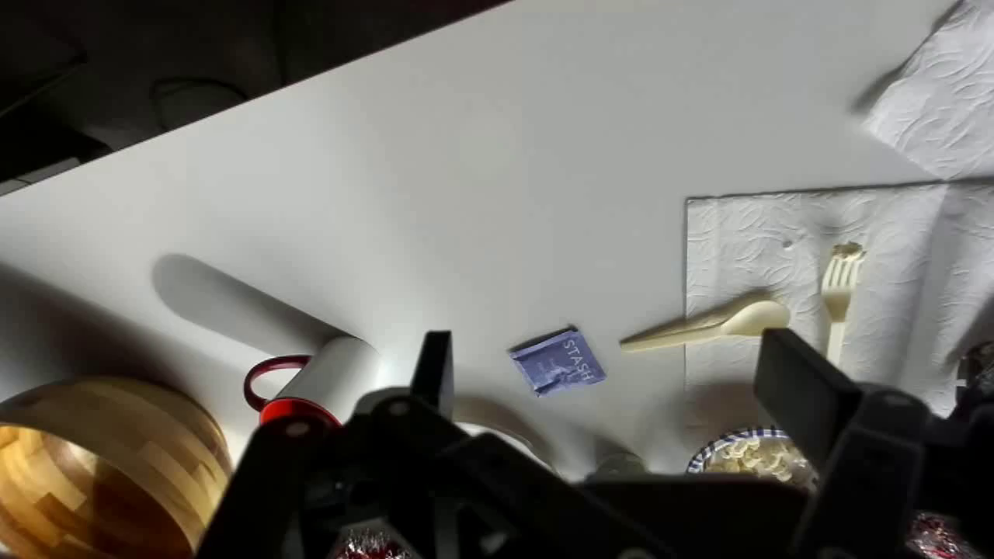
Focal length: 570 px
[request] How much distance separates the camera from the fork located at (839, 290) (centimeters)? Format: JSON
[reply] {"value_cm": 46.1}
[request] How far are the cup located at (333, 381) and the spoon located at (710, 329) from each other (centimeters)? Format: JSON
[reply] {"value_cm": 34.7}
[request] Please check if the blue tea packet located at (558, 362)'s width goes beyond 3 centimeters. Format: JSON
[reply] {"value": true}
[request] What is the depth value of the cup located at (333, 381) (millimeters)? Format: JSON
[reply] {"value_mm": 535}
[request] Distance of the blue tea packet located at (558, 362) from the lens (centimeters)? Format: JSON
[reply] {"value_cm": 55.9}
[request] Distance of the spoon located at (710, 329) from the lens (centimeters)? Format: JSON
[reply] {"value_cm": 50.1}
